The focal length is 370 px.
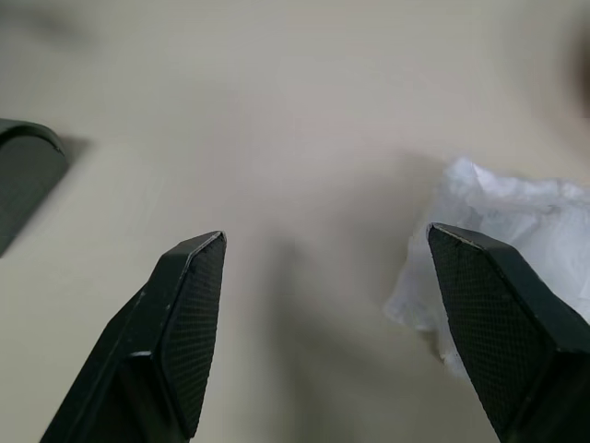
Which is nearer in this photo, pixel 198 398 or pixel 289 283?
pixel 198 398

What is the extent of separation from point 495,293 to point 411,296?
0.205 ft

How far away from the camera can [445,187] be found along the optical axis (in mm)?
143

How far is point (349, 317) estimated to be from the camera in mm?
131

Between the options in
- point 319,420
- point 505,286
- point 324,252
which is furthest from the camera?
point 324,252

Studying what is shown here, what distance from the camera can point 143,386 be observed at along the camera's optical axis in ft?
0.191

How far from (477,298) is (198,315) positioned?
0.057 metres

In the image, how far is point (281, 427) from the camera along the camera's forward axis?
4.33 inches

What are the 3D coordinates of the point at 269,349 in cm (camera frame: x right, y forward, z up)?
(-0.8, 12.5, -4.4)

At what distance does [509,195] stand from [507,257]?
73mm

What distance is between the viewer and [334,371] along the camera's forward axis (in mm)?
120

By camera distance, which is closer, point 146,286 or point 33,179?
point 146,286

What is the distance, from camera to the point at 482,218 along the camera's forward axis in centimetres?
11.8

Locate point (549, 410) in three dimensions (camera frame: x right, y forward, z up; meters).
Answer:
(0.041, 0.059, -0.031)

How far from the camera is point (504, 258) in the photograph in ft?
0.236

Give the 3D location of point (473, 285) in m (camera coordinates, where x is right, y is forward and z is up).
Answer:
(0.038, 0.077, -0.014)

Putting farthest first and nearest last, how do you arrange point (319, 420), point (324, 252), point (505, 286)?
point (324, 252)
point (319, 420)
point (505, 286)

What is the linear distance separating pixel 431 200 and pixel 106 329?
12.2 cm

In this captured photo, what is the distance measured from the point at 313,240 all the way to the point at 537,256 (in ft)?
0.249

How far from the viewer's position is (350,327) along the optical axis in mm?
129

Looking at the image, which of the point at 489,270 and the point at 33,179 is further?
the point at 33,179

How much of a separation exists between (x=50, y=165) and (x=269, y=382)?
139 mm

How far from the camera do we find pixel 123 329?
6.1 centimetres
